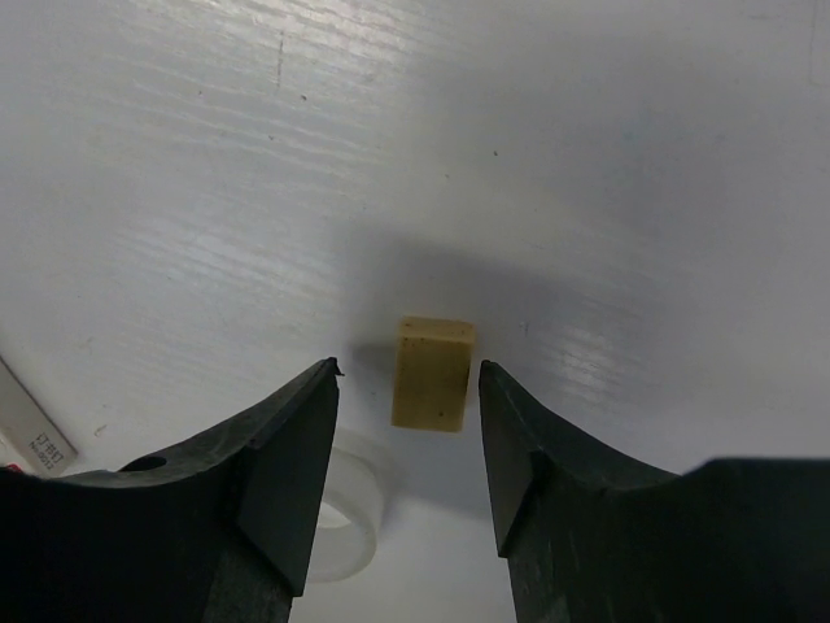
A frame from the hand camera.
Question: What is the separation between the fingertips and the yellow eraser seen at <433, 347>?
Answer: Roughly 12 mm.

